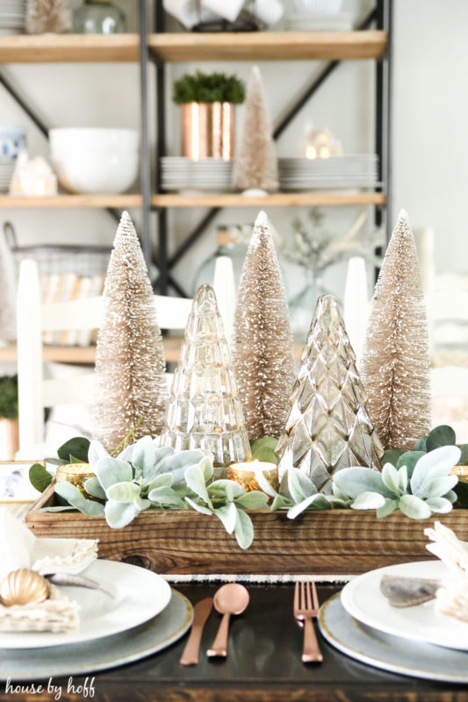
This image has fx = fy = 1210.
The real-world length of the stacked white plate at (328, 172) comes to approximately 0.29 m.
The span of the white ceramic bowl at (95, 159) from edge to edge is 0.26 m.
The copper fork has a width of 0.02 m.
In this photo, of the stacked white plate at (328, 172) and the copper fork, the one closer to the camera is the copper fork.
